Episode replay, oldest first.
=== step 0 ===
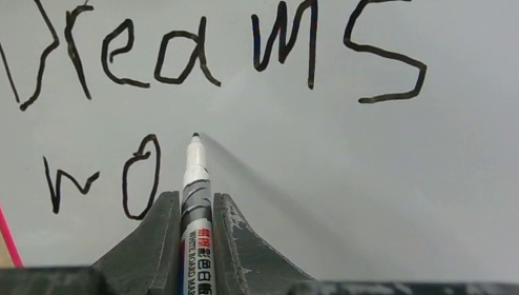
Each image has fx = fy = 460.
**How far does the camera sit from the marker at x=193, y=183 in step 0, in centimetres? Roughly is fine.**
15 centimeters

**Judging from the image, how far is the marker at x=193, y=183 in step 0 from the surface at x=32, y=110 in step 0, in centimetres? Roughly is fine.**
10 centimeters

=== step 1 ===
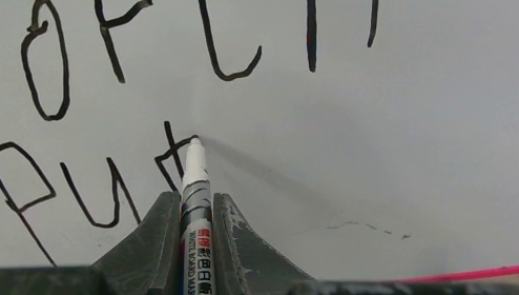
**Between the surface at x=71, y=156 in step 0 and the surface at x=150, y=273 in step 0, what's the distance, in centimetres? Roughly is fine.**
16 centimeters

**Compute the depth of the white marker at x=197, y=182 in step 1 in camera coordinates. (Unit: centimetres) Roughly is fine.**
14 centimeters

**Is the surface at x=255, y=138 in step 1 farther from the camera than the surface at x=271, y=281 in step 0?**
yes

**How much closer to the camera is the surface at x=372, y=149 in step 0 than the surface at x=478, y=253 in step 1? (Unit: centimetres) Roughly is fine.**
6 centimeters

